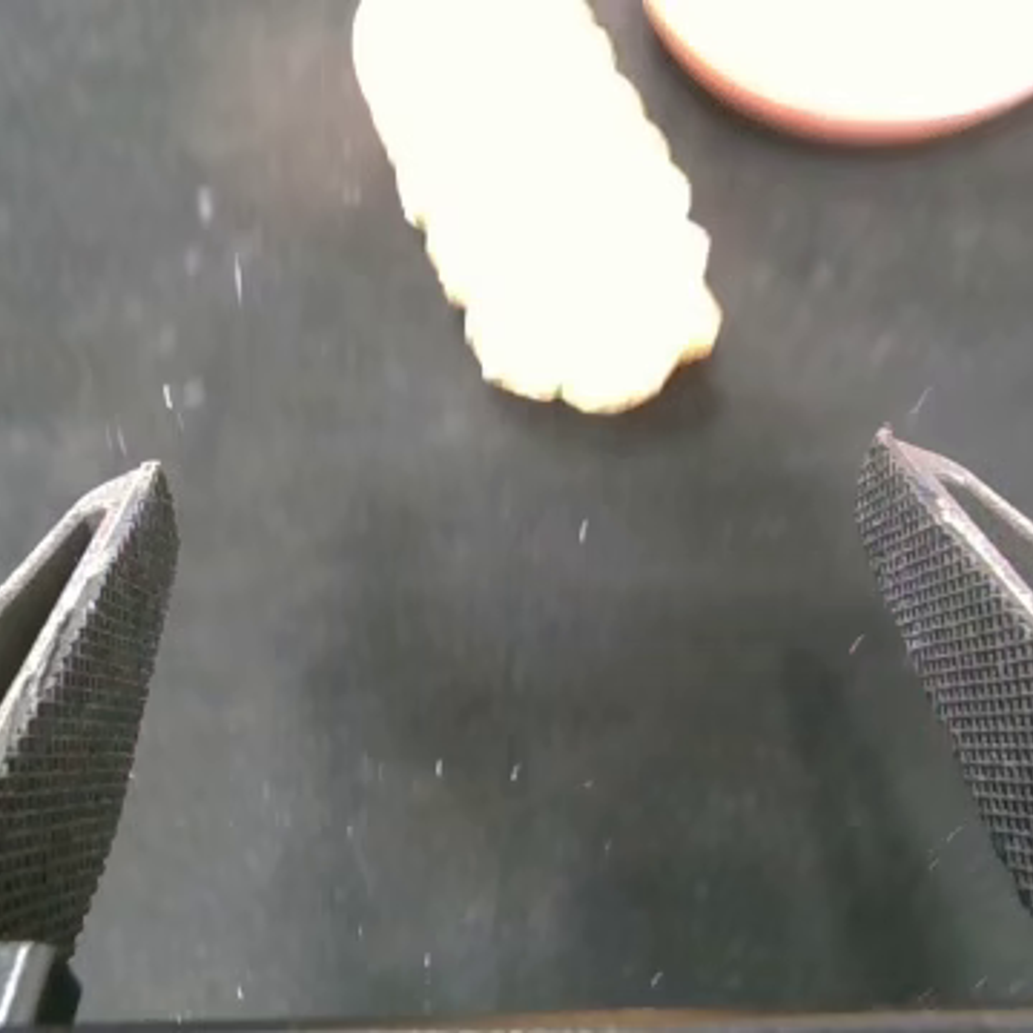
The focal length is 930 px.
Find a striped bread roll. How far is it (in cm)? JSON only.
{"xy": [535, 196], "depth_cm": 22.0}
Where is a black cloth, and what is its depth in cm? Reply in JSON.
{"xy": [403, 776], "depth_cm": 19.8}
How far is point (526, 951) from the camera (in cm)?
18.4
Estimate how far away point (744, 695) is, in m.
0.20
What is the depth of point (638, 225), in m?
0.22
